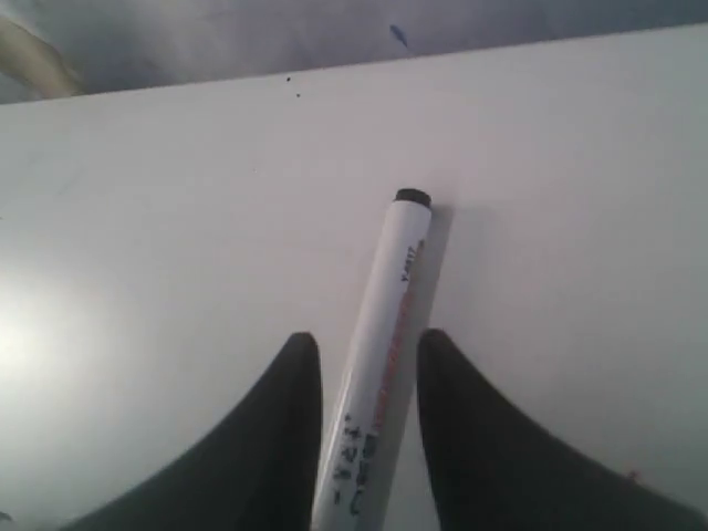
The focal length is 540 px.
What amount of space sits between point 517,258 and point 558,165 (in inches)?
1.33

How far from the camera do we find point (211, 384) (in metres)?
0.19

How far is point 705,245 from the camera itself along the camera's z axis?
0.459ft

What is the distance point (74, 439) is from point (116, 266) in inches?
2.97

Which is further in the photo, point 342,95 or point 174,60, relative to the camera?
point 174,60

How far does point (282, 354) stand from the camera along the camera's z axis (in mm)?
106

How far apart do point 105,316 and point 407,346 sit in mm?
140

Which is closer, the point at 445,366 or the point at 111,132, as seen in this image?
the point at 445,366

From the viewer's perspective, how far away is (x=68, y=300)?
250mm

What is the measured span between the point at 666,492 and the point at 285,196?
15.6 centimetres

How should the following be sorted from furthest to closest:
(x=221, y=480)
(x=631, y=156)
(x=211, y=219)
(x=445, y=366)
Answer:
(x=211, y=219) > (x=631, y=156) > (x=445, y=366) > (x=221, y=480)

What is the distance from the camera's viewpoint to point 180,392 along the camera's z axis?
19.4 centimetres

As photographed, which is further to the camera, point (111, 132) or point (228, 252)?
point (111, 132)

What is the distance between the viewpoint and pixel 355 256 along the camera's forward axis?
0.19 m

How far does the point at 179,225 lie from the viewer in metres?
0.24

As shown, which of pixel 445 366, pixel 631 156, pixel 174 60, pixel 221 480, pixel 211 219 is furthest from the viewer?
pixel 174 60

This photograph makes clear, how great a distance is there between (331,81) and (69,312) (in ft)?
0.51

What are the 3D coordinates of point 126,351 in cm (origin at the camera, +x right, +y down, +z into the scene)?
(-8.9, 4.3, 21.7)

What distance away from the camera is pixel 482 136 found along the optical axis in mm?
190

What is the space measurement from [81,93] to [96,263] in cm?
19.9

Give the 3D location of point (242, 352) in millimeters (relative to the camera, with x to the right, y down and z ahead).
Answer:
(-38, 39, 190)

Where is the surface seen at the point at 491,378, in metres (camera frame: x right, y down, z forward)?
(0.038, 0.037, 0.148)

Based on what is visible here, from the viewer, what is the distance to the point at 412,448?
0.485 ft
